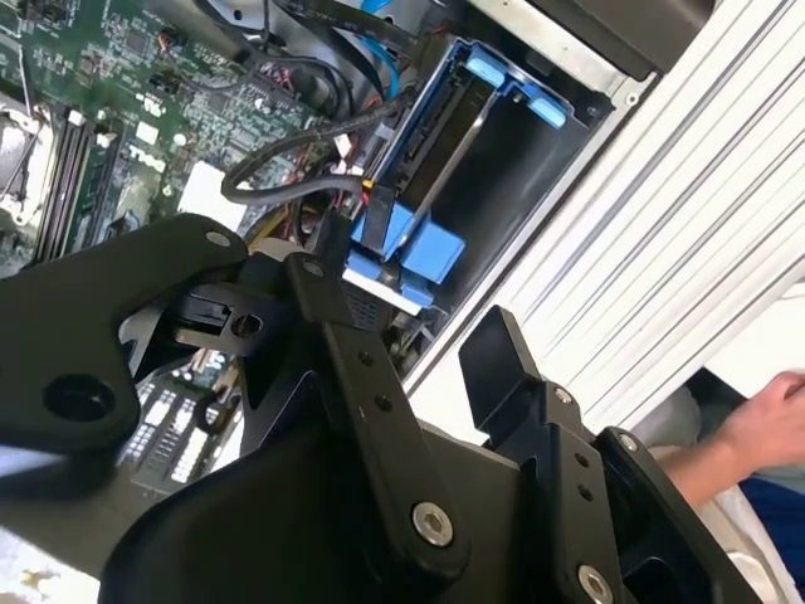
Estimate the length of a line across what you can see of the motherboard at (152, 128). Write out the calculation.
Actual span: about 18.8 cm
Opposite edges: (51, 130), (311, 125)
Apparent span = sqrt((311 - 51)^2 + (130 - 125)^2) = 260 px
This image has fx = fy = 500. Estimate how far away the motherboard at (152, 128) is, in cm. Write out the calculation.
Depth = focal length * actual span / apparent span = 500 * 18.8 / 260 = 36.2 cm
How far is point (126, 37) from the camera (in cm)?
32.5
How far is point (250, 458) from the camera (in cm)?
7.1
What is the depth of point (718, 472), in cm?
59.6
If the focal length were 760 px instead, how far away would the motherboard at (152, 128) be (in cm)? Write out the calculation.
Depth = focal length * actual span / apparent span = 760 * 18.8 / 260 = 55.0 cm
